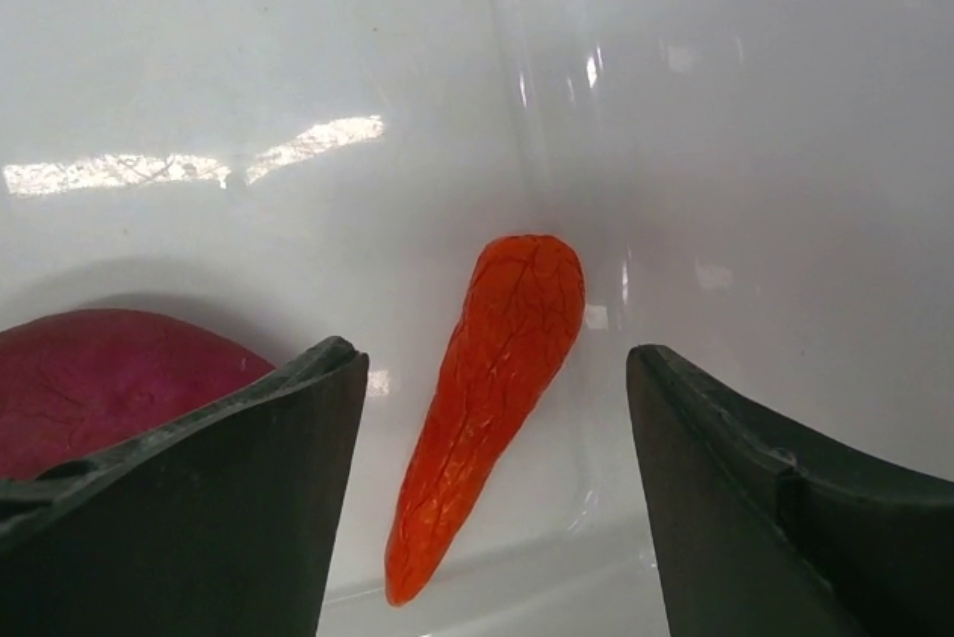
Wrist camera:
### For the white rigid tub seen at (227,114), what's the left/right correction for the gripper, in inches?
3.3 to the left

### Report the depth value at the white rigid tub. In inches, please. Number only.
7.9

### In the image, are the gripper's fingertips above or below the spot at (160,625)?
above

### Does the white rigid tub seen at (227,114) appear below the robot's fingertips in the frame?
no

